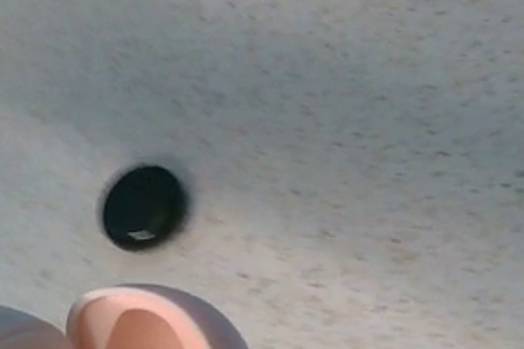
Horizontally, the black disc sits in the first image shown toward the left.
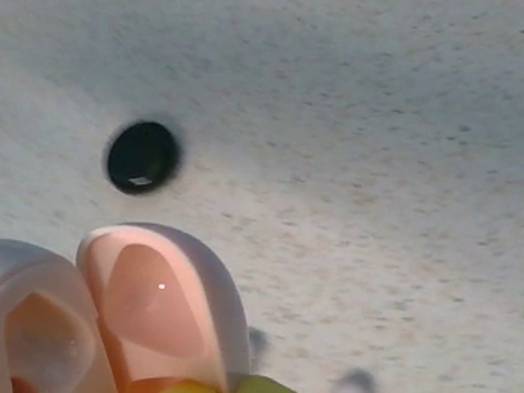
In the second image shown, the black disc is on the left.
